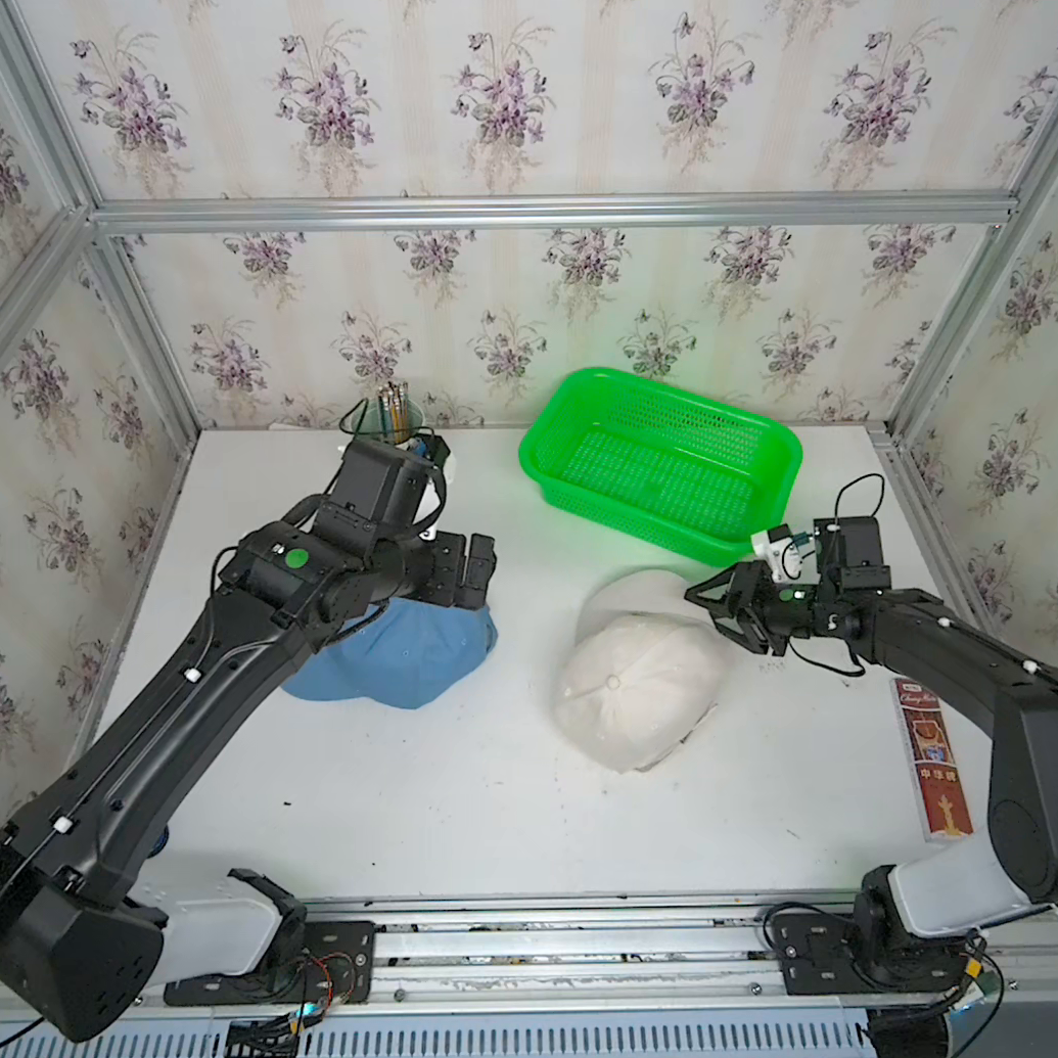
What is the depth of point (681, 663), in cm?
81.5
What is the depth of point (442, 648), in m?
0.88
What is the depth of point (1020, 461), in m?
1.02
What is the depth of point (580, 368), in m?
1.18
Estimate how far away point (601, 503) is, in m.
1.03
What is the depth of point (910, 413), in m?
1.23
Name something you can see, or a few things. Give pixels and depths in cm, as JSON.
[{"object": "aluminium mounting rail frame", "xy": [479, 1001], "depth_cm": 73.1}, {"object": "bundle of coloured pencils", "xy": [394, 399], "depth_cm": 102.2}]
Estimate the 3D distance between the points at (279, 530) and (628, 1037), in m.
0.59
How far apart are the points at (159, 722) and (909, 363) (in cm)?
117.4
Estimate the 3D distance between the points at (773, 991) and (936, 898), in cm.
23.2
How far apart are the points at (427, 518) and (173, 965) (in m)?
0.36
